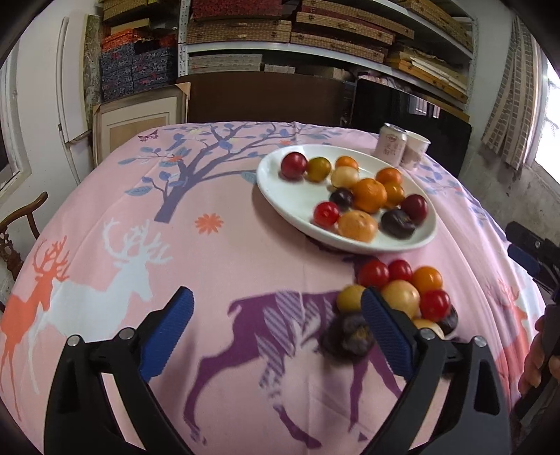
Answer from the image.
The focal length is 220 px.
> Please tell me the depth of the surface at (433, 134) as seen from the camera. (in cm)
98.0 cm
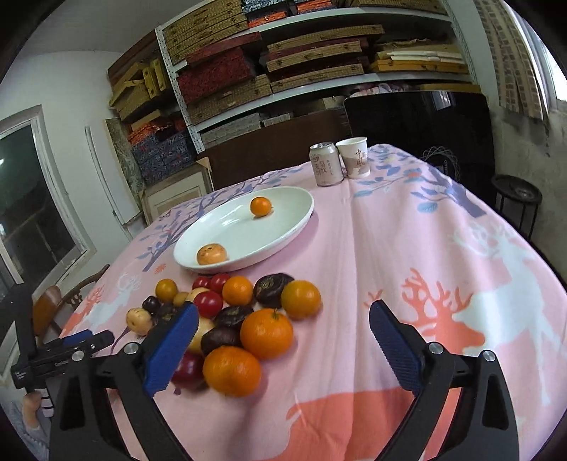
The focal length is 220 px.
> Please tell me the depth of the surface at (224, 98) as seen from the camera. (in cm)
102.7 cm
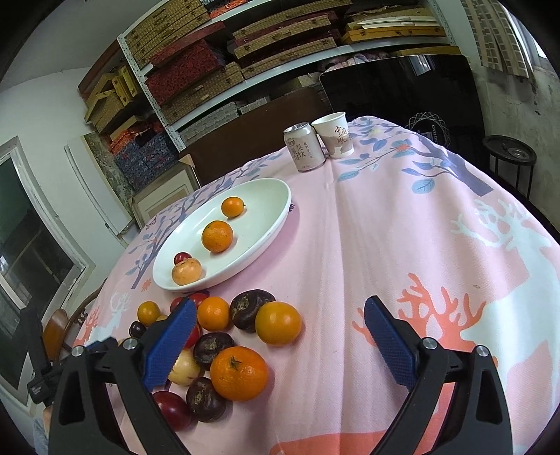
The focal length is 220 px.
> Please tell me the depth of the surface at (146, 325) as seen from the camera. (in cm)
23.7 cm
